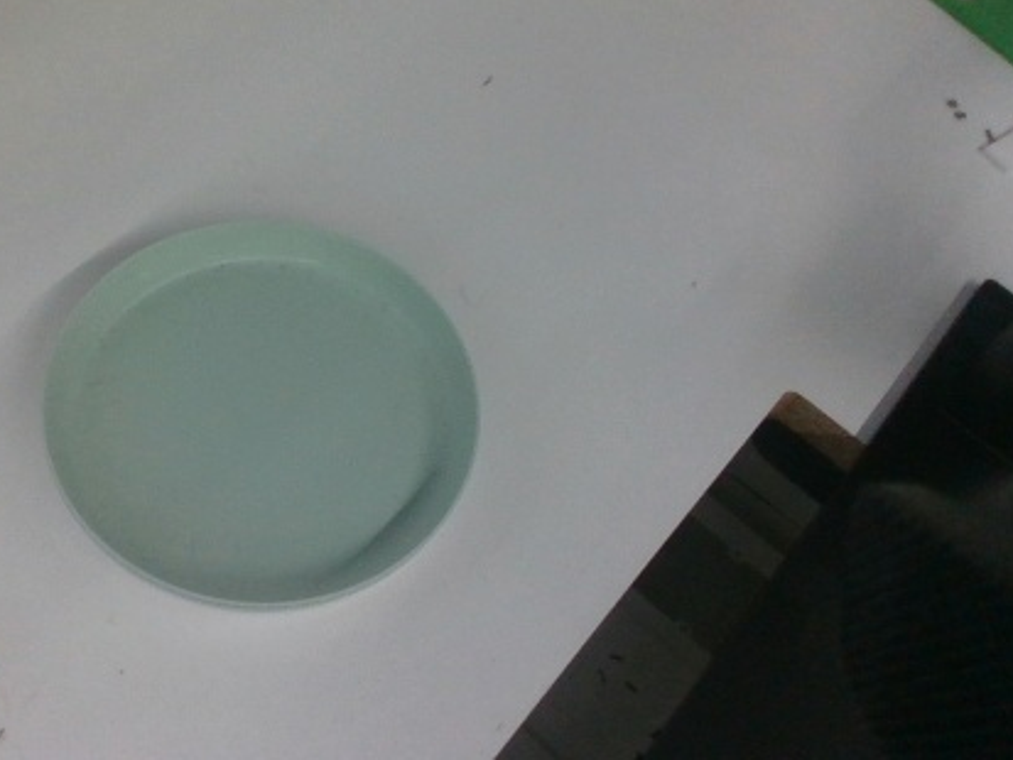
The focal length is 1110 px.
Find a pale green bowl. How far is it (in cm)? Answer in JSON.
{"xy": [261, 410], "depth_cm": 50.2}
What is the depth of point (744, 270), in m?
0.597
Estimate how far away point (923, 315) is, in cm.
60.2
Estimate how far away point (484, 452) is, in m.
0.514
